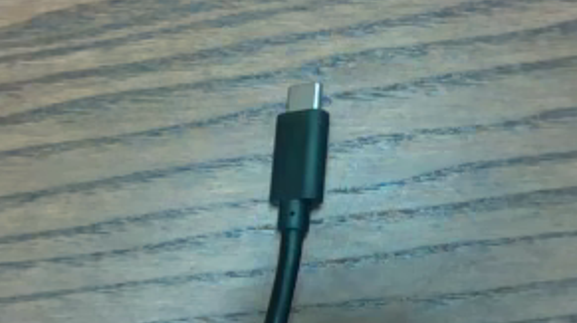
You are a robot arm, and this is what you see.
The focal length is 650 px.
From the lens, pixel [139, 167] is about 144mm away.
From the lens, the charger @ [300, 161] is about 139mm away.
From the lens, pixel [417, 244] is about 137mm away.
